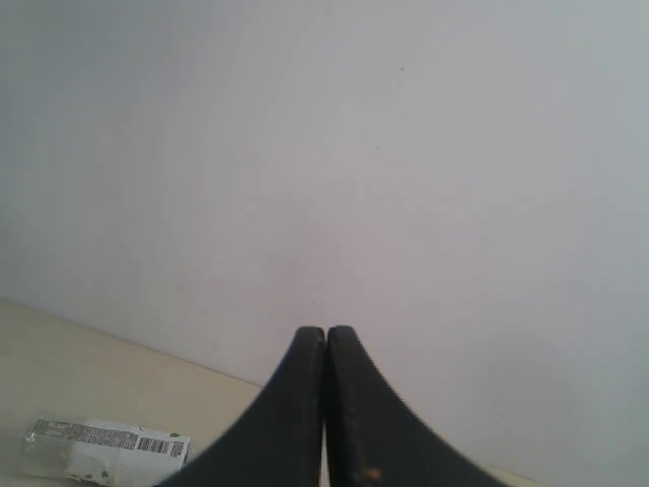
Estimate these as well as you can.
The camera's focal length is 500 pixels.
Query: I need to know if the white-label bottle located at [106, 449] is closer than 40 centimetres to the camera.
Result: no
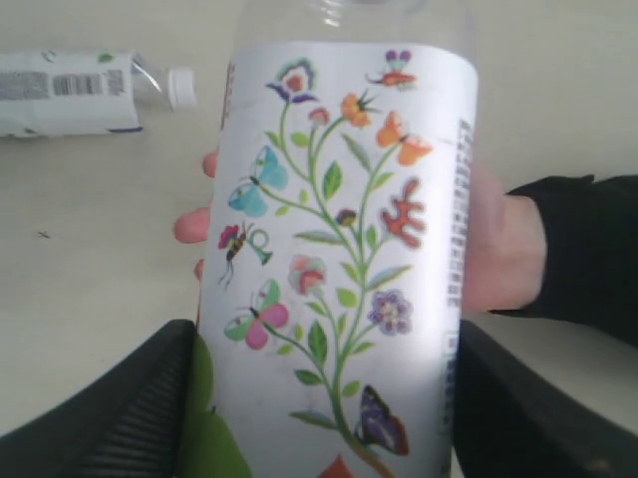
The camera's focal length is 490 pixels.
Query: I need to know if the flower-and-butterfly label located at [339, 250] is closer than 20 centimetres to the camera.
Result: yes
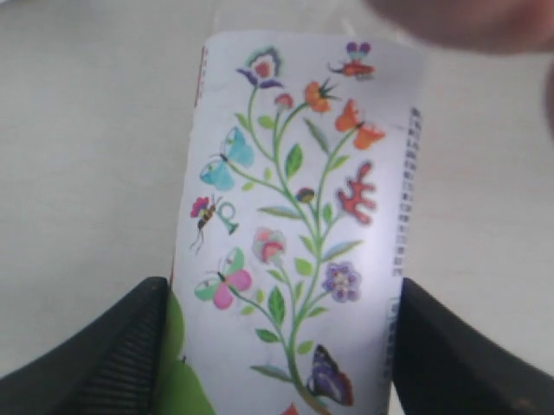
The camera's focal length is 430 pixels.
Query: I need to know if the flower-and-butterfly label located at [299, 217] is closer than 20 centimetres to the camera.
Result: yes
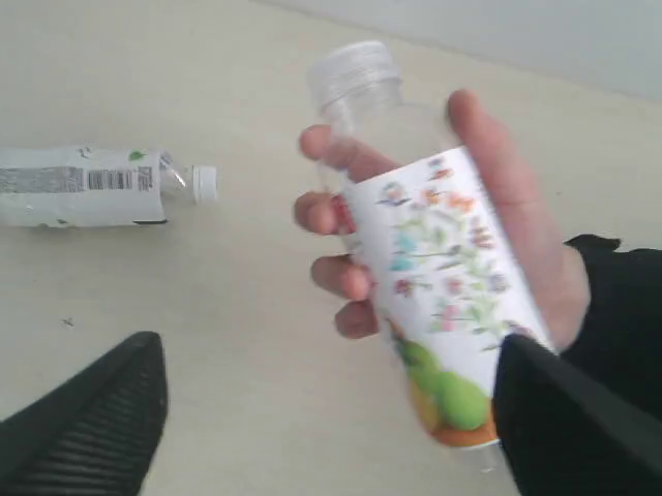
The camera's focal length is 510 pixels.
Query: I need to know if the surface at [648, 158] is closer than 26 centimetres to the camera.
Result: no
